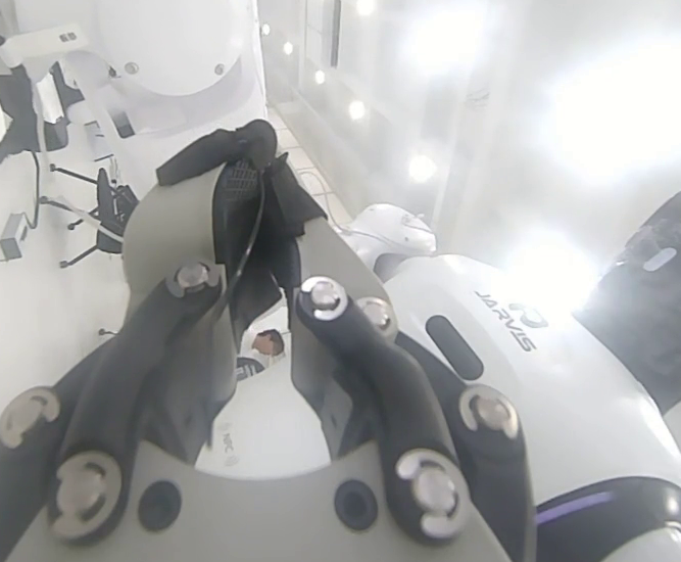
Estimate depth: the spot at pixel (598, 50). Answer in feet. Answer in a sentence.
I'd estimate 8.6 feet.

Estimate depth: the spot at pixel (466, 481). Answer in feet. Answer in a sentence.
I'd estimate 0.3 feet.

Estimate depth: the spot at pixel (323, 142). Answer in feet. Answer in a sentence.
I'd estimate 22.0 feet.

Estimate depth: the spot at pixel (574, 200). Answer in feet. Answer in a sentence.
I'd estimate 11.0 feet.

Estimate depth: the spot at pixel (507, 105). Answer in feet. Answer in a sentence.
I'd estimate 11.5 feet.

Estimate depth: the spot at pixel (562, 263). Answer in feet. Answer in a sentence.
I'd estimate 11.7 feet.

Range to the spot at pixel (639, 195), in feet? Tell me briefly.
Approximately 9.5 feet.

